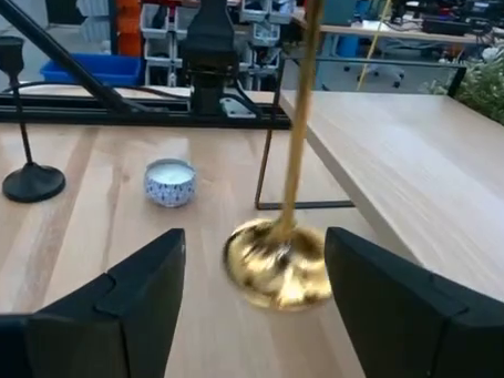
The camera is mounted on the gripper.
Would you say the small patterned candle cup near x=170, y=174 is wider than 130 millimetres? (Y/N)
N

